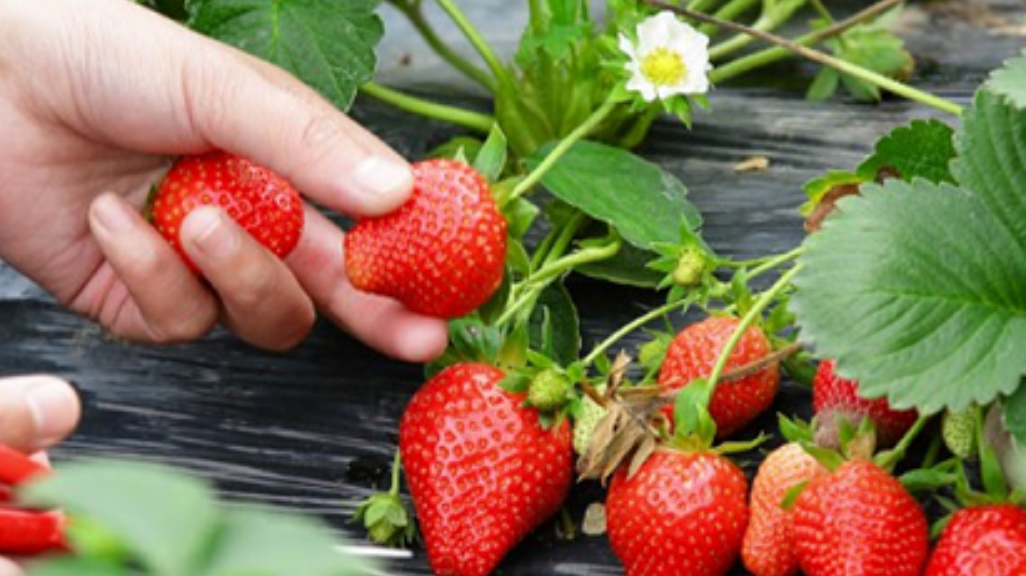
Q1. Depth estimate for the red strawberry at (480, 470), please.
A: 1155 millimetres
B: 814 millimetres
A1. B

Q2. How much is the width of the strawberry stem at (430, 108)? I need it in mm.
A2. 4 millimetres

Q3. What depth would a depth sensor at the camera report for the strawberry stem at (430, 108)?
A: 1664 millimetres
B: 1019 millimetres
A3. B

